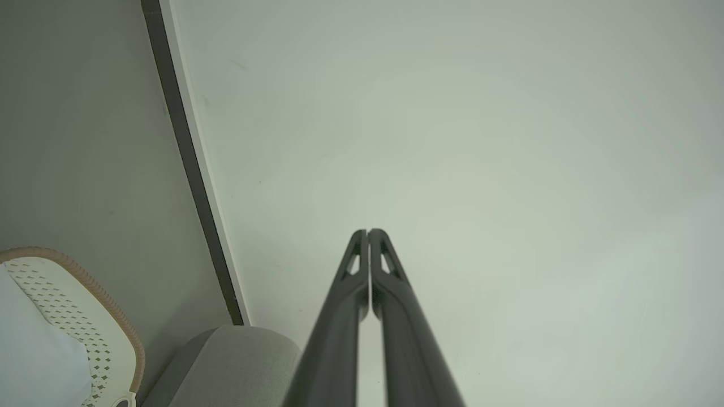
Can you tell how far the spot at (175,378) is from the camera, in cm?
Looks like 60.7 cm.
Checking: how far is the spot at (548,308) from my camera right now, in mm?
Looks like 905 mm.
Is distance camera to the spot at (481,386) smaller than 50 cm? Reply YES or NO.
NO
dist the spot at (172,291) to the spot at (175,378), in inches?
~8.0 in
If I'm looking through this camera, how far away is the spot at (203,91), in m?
0.625 m or so.
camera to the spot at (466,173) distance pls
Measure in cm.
The camera is 70.0 cm from the spot at (466,173).
